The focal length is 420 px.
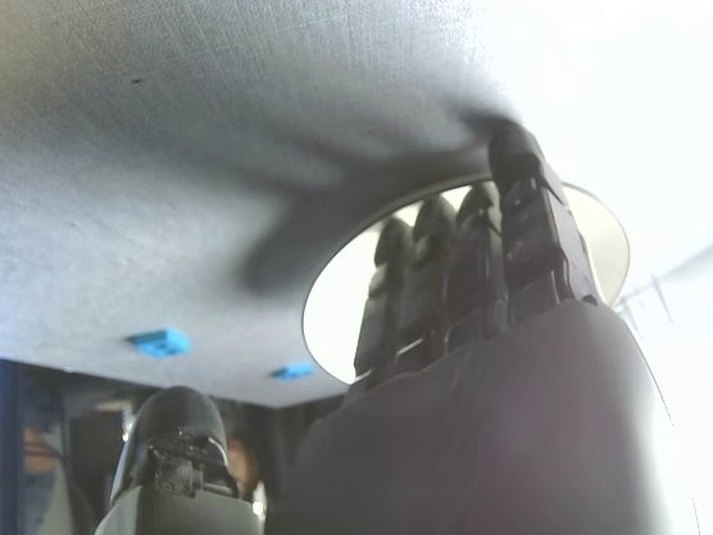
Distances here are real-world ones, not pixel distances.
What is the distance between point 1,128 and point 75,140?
0.054ft

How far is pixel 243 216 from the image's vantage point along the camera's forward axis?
175 millimetres

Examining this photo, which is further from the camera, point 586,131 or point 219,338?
point 219,338

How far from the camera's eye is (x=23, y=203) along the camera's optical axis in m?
0.15

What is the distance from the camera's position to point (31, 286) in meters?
0.20

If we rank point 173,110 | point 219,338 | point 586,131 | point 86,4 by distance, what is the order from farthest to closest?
point 219,338 > point 586,131 > point 173,110 > point 86,4

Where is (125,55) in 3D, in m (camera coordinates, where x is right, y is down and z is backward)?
(-0.053, -0.049, -0.103)

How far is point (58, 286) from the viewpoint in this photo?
20.6 cm

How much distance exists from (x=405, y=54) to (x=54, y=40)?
0.268 feet

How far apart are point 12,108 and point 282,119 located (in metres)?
0.07

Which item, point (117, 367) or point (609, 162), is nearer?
point (609, 162)

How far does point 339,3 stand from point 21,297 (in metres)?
0.20

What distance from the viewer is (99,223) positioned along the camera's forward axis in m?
0.17

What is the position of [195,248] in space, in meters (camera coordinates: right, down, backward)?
(-0.071, -0.008, -0.193)

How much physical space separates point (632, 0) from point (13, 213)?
8.00 inches

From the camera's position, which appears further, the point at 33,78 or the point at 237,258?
the point at 237,258

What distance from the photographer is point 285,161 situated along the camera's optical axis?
0.15 meters

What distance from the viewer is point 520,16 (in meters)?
0.11

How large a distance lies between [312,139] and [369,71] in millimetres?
30

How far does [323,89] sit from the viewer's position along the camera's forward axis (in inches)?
4.88

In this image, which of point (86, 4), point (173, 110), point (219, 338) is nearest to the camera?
point (86, 4)

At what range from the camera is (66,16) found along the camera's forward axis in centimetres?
9.2

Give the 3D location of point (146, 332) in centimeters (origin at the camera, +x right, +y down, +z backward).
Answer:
(-14.1, 4.4, -28.9)
